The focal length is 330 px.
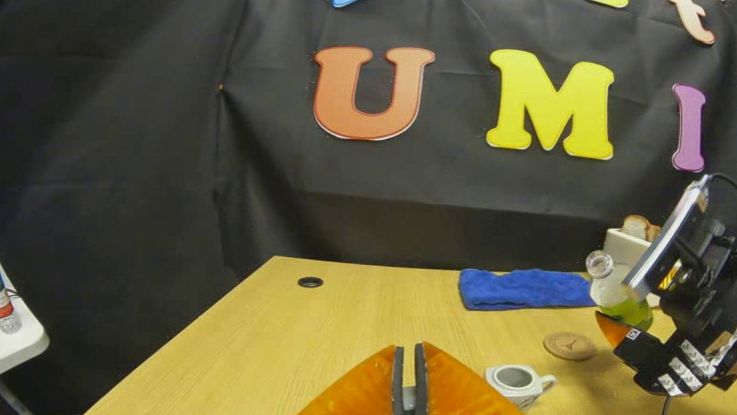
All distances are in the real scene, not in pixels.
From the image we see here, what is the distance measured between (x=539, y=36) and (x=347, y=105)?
1.884 feet

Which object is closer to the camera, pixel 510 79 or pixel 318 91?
pixel 510 79

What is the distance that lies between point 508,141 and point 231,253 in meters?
0.809

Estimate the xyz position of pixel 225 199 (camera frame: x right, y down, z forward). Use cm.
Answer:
(-39.8, -2.8, 82.2)

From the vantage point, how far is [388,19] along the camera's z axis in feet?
2.503

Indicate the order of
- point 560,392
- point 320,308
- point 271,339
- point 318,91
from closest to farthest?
point 560,392, point 271,339, point 320,308, point 318,91

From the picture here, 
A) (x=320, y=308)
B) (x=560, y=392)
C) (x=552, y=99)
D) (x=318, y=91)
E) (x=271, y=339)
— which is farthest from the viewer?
(x=318, y=91)

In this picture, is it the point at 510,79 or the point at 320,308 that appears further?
the point at 510,79

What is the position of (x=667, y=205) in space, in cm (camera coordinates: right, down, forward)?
(83.9, -1.9, 60.8)

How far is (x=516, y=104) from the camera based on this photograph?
69.1cm

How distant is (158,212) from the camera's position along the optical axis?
0.653 meters

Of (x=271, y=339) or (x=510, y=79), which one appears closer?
(x=271, y=339)

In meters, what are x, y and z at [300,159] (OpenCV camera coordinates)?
(-0.176, -0.139, 0.795)

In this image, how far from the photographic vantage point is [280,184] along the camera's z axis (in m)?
0.814

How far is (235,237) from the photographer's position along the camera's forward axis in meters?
0.841

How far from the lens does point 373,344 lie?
0.422 m

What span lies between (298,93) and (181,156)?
0.357 meters

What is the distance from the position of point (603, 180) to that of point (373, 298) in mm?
648

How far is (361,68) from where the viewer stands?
2.547 ft

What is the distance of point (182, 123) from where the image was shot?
2.260ft

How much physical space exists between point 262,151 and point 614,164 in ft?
3.038

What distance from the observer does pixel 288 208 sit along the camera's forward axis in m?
0.822

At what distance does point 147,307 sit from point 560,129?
113.7 centimetres
